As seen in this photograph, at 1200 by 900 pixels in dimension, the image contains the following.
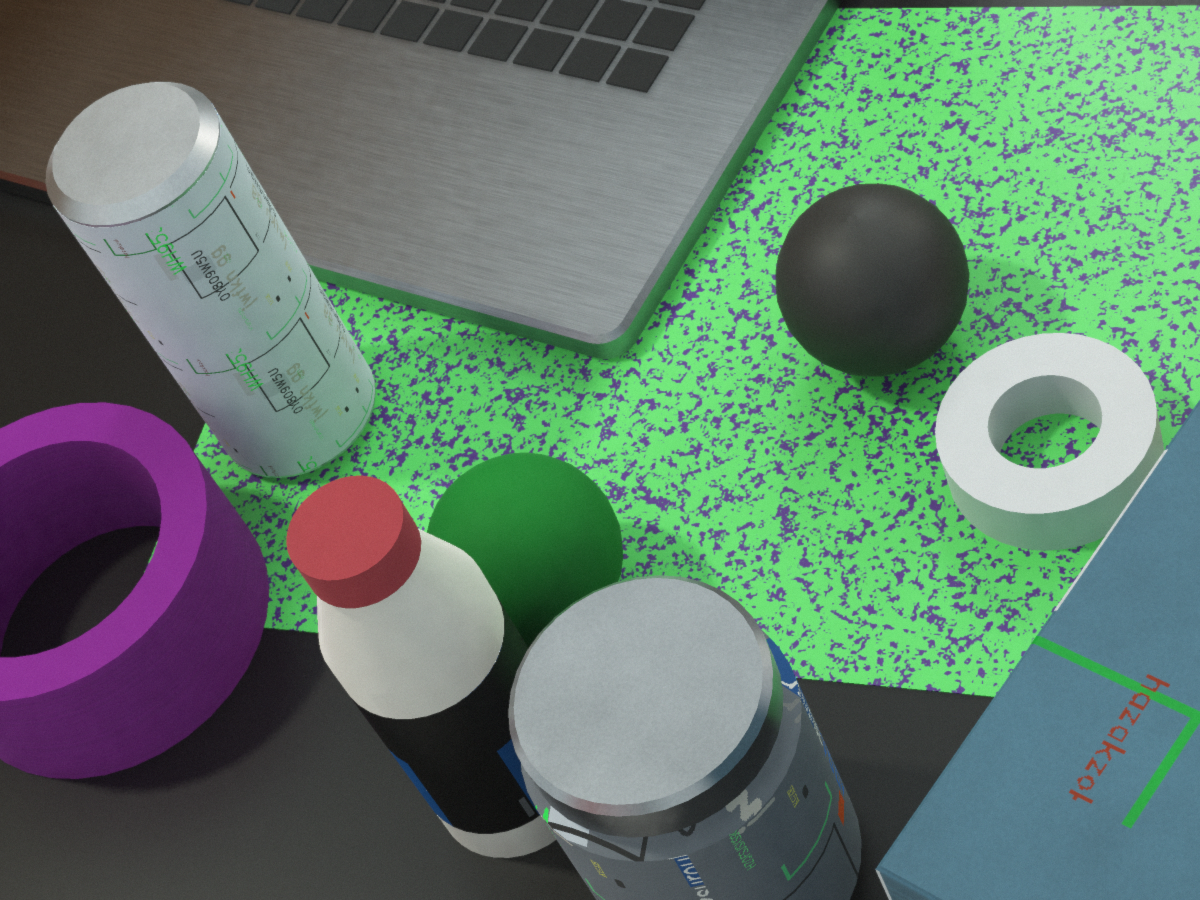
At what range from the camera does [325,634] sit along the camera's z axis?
63.1cm

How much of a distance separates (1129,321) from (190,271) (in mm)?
273

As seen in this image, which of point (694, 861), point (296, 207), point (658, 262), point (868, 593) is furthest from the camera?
point (296, 207)

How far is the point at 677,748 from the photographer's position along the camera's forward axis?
23.25 inches

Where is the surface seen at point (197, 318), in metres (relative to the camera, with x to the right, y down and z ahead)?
(-0.117, -0.038, 0.733)

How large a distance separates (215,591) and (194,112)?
0.140 metres

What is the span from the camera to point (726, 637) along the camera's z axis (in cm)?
60.4

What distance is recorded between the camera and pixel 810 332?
2.398ft

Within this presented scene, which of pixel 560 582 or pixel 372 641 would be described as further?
pixel 560 582

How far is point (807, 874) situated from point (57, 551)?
296 millimetres

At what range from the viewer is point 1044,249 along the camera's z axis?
76.9cm

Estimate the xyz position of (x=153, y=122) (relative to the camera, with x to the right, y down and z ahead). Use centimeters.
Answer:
(-12.6, -9.2, 71.3)

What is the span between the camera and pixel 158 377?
845mm

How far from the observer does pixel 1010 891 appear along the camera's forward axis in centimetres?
42.9

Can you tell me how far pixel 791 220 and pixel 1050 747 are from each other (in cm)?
38.4

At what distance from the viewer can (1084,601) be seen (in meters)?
0.457
